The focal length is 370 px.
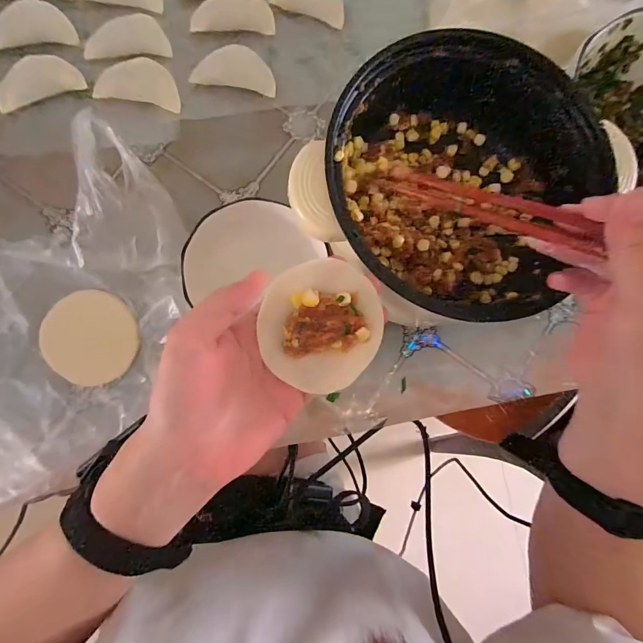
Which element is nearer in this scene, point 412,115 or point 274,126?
point 412,115

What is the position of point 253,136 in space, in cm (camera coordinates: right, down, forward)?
(-6.7, -17.9, 36.2)

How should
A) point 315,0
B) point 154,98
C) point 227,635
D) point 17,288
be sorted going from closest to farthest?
1. point 227,635
2. point 17,288
3. point 154,98
4. point 315,0

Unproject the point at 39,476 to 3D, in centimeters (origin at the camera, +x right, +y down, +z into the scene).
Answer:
(-22.9, 12.6, 28.6)

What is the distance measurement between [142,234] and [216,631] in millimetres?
271

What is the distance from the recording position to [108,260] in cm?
29.4

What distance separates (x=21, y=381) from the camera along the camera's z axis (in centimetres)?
29.9

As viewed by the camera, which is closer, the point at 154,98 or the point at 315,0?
the point at 154,98

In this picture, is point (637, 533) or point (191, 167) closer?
point (637, 533)

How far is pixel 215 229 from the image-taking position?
28.6 cm

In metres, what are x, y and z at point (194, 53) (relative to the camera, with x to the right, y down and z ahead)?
(-0.123, -0.257, 0.357)

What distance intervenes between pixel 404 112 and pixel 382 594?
377 mm

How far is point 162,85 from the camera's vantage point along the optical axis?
1.138 ft

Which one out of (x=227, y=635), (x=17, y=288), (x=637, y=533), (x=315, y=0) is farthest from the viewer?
(x=315, y=0)

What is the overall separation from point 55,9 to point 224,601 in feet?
1.72

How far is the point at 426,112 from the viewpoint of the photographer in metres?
0.31

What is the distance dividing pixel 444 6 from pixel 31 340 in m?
0.49

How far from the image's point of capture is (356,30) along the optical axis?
0.38m

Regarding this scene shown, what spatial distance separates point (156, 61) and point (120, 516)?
1.276ft

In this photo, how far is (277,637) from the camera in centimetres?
21.0

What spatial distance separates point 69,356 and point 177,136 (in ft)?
0.73

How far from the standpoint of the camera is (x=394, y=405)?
1.103ft

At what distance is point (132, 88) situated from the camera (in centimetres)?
34.1
